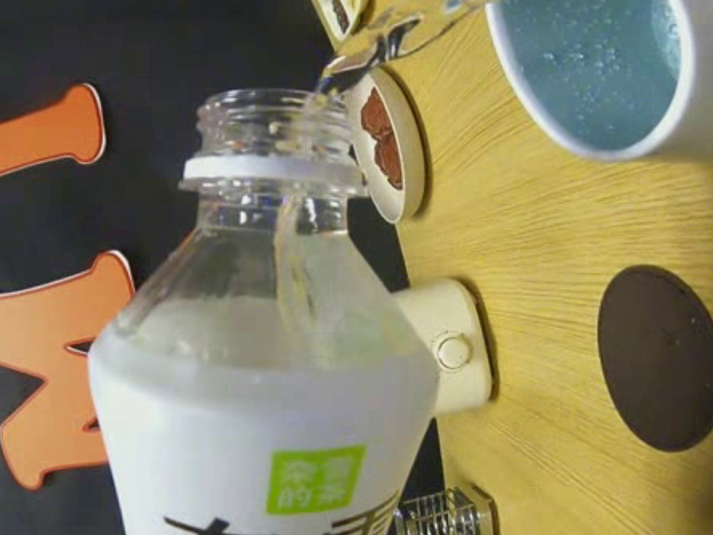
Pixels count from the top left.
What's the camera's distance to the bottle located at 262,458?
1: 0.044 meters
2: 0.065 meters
2: 0.065 meters

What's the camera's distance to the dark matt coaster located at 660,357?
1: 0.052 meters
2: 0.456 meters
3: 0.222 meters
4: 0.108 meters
3: 0.222 meters

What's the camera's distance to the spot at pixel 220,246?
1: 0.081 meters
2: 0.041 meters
1: 0.081 meters

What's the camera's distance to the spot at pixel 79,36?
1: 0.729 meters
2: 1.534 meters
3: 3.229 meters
1: 0.729 meters

